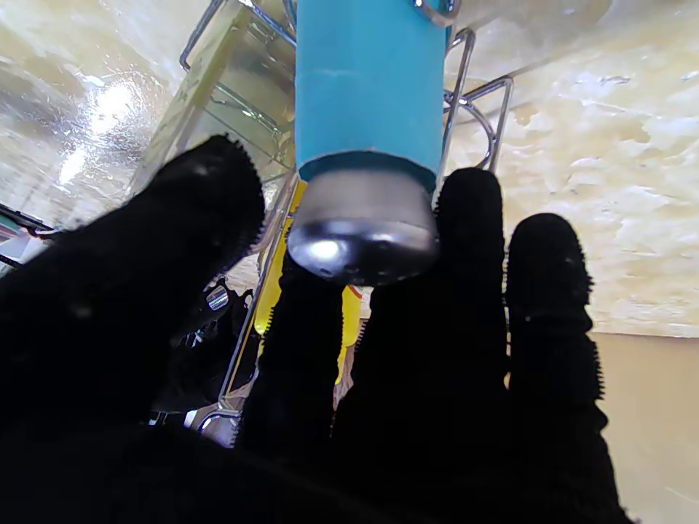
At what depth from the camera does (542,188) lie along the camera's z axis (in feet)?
0.736

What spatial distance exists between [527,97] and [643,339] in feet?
1.225

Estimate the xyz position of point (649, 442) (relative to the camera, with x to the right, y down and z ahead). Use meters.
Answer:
(0.291, 0.175, 0.373)

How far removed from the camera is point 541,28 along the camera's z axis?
0.464 feet

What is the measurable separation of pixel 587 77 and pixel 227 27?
14.7cm

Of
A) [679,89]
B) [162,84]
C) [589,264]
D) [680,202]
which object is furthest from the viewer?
[589,264]

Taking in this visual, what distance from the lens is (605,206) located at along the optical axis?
0.224 m

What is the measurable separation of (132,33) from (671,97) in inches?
9.70

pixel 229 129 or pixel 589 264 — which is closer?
pixel 229 129

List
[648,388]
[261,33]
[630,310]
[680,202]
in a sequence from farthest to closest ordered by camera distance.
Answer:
[648,388] > [630,310] > [680,202] > [261,33]

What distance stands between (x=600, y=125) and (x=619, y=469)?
367mm

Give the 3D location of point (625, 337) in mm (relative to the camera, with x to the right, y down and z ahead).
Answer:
(302, 82, 427)

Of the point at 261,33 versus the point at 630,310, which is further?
the point at 630,310

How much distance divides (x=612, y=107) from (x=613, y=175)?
0.157 feet

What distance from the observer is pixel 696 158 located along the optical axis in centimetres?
17.3

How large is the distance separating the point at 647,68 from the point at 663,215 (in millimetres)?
108

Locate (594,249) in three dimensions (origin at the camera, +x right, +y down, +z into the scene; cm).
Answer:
(16.8, -0.8, 26.9)

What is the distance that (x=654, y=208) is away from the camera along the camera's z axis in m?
0.212

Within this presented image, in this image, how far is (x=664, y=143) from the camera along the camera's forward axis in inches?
6.73

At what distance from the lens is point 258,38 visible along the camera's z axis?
0.174 metres

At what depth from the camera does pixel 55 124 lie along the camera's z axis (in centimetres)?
33.0

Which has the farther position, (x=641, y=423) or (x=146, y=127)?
(x=641, y=423)

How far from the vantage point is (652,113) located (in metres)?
0.159
